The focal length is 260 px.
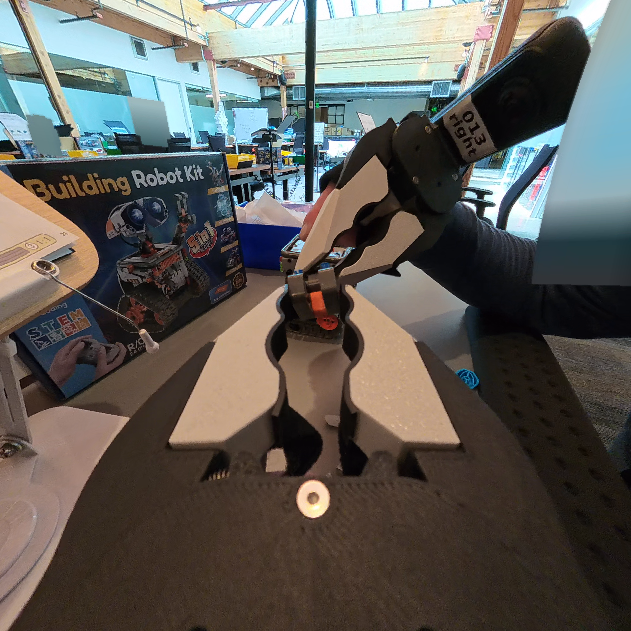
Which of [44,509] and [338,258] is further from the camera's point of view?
[338,258]

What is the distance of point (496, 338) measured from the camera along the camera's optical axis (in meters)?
0.37

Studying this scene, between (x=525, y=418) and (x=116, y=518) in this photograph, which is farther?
(x=525, y=418)

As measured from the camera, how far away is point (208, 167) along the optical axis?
388mm

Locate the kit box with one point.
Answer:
(129,245)

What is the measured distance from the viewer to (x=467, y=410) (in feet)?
0.23

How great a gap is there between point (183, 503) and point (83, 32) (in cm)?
799.6

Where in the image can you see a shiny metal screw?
(313,499)

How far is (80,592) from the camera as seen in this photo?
39 millimetres

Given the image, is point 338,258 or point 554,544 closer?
point 554,544

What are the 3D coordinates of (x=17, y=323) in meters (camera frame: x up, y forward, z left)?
(-0.005, 0.160, 0.180)

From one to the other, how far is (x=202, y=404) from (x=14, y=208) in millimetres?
235

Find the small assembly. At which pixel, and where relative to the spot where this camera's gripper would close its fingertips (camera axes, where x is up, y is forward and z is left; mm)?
(312, 300), offset (-8, -20, 2)

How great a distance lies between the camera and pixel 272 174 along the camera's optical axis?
116.83 inches

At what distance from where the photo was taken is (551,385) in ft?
0.99

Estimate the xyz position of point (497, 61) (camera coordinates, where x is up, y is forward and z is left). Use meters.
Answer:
(2.675, 2.789, -1.917)

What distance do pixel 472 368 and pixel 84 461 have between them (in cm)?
43.7

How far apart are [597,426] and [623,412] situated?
0.21 m

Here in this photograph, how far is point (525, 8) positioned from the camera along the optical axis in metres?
4.45

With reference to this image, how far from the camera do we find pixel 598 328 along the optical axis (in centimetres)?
32.1
